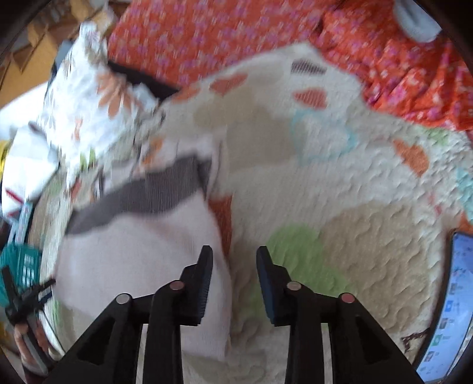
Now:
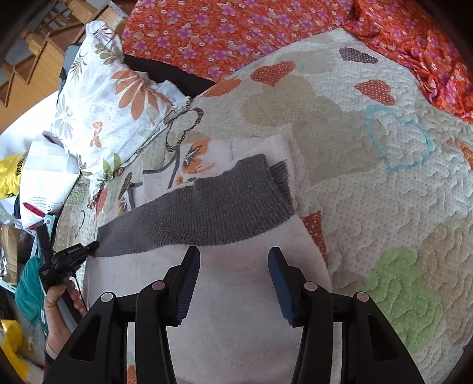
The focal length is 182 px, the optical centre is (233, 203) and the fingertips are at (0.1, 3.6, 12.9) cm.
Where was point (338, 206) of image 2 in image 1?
[247, 190]
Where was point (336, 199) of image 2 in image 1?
[247, 184]
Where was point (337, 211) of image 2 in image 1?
[245, 194]
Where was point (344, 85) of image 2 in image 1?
[283, 93]
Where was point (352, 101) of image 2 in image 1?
[285, 106]
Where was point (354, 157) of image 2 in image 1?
[272, 152]
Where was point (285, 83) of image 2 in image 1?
[233, 92]
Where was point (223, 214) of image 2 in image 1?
[159, 194]
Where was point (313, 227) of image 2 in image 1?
[224, 206]
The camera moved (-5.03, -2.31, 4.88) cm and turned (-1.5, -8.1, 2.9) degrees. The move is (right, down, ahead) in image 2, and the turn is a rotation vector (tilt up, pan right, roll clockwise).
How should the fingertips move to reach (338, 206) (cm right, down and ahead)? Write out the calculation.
In image 1: (247, 190)
Lens distortion: too large to triangulate
Estimated depth ≈ 14.0 cm
Right of the camera ≈ 9.2 cm
Down from the camera ≈ 0.3 cm
Offset = (right, down, depth) − fingertips = (9.2, 0.3, 14.0) − (0.1, 3.6, 12.9) = (9.1, -3.3, 1.1) cm
Is that point where the fingertips would close? no
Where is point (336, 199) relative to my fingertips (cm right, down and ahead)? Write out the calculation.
In image 1: (247, 184)
Lens distortion: too large to triangulate
Estimated depth ≈ 14.3 cm
Right of the camera ≈ 9.1 cm
Down from the camera ≈ -0.3 cm
Offset = (right, down, depth) − fingertips = (9.1, -0.3, 14.3) − (0.1, 3.6, 12.9) = (9.0, -3.9, 1.4) cm
Is that point where the fingertips would close? no
